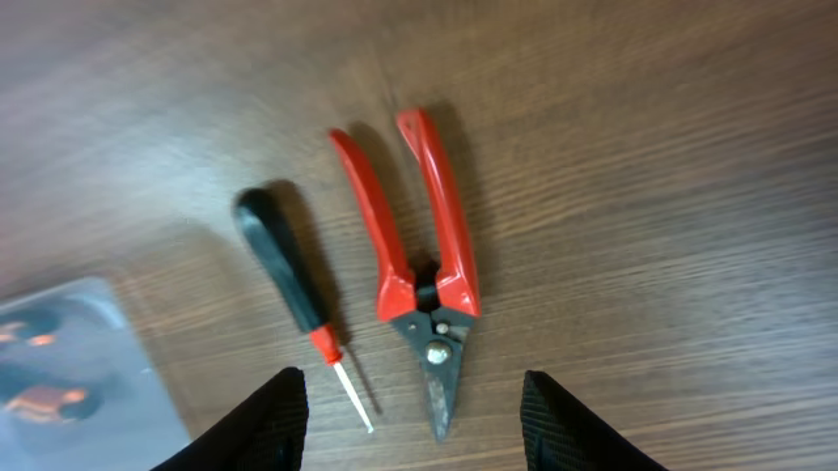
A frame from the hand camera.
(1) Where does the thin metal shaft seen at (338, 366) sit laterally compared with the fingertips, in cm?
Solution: 4.3 cm to the left
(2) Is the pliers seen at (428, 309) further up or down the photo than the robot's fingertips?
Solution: up
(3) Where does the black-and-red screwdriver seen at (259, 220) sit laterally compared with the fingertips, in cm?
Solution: 7.4 cm to the left
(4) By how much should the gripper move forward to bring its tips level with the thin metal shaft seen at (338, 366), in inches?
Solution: approximately 4.4 in
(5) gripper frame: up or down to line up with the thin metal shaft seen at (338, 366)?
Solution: down
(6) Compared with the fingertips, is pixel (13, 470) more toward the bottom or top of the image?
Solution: bottom
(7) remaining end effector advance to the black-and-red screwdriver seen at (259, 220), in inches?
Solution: approximately 4.5 in
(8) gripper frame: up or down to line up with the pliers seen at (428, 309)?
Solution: down
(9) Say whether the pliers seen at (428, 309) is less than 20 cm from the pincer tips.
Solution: yes
